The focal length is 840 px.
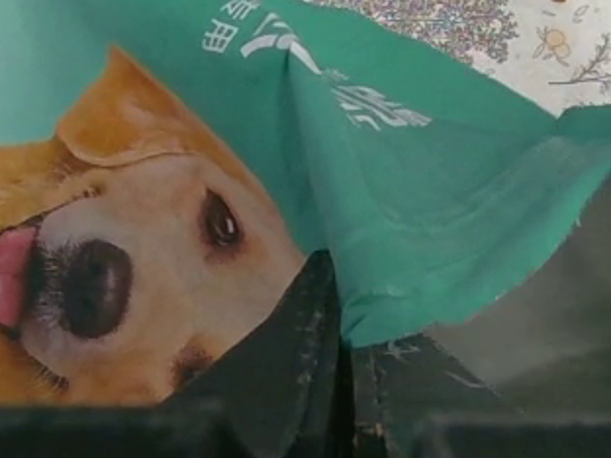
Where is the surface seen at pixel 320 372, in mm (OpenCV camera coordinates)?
(2, 15, 93)

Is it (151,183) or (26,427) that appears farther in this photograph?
(151,183)

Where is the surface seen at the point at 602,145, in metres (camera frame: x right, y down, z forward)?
(0.058, -0.016, 0.161)

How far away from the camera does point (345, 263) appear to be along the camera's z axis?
126 millimetres

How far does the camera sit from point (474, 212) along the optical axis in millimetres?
147

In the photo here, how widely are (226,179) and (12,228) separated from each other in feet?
0.20

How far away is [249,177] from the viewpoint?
0.572 ft

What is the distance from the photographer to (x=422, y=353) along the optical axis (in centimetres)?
9.7

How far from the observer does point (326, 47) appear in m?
0.18

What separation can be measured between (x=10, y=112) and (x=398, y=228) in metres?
0.12

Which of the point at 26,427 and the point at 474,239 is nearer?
the point at 26,427

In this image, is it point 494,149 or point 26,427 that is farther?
point 494,149

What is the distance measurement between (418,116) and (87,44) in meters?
0.08

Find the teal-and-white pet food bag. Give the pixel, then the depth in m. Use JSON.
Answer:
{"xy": [14, 177], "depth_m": 0.208}

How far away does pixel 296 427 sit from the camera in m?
0.07

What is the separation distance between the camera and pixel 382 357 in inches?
3.81

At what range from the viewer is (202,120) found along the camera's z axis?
18.1cm
